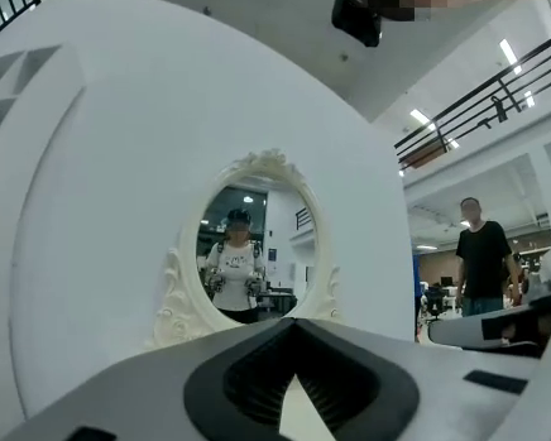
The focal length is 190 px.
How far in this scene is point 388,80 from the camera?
3.756 meters

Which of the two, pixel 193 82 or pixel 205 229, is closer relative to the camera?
pixel 205 229

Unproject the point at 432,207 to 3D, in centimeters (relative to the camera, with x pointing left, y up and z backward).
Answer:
(-337.1, 29.7, -333.0)

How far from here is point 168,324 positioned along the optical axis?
50.3cm

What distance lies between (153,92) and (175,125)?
243mm

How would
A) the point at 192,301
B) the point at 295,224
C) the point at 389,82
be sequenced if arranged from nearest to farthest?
1. the point at 192,301
2. the point at 295,224
3. the point at 389,82

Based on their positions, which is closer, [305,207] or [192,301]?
[192,301]

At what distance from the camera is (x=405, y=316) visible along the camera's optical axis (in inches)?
31.97

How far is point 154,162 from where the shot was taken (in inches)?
25.48

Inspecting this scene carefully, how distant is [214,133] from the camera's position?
750 millimetres

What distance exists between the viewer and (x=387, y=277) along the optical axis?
2.735 feet

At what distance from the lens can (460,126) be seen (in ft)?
8.098

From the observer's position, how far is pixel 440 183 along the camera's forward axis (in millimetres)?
2466

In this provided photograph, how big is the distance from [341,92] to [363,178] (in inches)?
208.13

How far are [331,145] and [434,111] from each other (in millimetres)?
5724

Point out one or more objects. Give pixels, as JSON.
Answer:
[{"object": "mirror", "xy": [252, 244]}]

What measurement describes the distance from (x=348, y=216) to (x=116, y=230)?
91.4 cm

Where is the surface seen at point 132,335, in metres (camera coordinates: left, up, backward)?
(0.460, -0.355, -0.478)
